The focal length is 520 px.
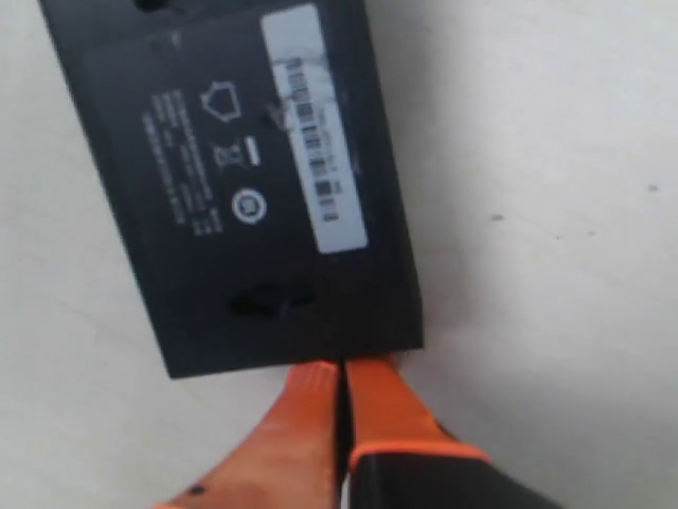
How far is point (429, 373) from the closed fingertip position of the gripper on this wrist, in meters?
0.022

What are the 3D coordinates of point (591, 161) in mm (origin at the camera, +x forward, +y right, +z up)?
(109, 53, 15)

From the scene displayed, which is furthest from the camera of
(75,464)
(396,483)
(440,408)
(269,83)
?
(75,464)

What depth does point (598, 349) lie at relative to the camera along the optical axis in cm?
12.0

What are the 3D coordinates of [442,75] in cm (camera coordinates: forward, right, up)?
(11.0, 2.2, 3.3)

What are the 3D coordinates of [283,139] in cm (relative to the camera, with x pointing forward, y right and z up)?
(8.8, -0.9, 1.6)

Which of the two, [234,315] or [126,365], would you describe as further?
[126,365]

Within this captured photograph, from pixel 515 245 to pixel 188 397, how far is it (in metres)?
0.094

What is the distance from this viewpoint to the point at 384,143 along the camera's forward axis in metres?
0.088

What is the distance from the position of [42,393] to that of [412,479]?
126 millimetres

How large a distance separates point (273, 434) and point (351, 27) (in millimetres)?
63

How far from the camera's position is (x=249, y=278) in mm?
96

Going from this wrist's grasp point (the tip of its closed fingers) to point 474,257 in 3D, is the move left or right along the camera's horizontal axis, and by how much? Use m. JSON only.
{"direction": "right", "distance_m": 0.029}

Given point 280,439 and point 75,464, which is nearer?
point 280,439

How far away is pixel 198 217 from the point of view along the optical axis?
0.094 m

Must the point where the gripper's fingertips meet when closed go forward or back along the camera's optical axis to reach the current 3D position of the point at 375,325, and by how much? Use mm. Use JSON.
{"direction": "back", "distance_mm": 23}

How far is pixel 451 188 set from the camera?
115 millimetres

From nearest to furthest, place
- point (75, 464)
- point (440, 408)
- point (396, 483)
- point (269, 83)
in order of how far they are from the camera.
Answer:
point (396, 483)
point (269, 83)
point (440, 408)
point (75, 464)

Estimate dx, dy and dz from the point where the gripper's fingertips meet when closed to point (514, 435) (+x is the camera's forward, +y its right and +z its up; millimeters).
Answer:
(8, 41, -16)

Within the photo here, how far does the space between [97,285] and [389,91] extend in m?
0.089

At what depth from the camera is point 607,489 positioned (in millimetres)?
128

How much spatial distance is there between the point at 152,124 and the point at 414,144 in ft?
0.178

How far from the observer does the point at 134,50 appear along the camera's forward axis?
86 mm

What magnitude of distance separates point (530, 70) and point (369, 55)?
0.041 m

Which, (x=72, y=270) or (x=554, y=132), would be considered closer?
(x=554, y=132)

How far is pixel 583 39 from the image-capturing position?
0.104m

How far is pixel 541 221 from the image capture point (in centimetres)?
11.4
